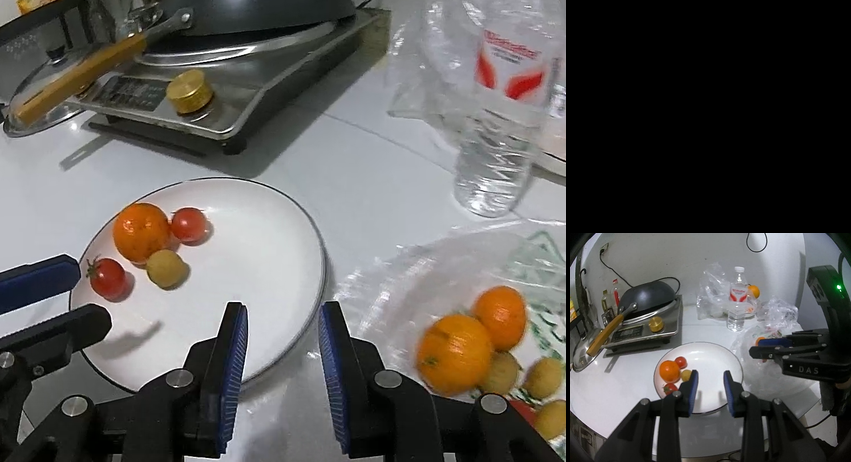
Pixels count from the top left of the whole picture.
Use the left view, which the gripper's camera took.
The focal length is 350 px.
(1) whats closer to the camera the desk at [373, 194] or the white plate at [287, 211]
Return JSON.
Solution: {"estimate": "white plate"}
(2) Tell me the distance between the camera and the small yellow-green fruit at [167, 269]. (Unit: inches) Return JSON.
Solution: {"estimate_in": 9.0}
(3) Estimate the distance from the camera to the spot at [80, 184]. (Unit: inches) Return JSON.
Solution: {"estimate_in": 14.1}
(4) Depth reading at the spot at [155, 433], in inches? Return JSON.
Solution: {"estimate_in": 2.4}
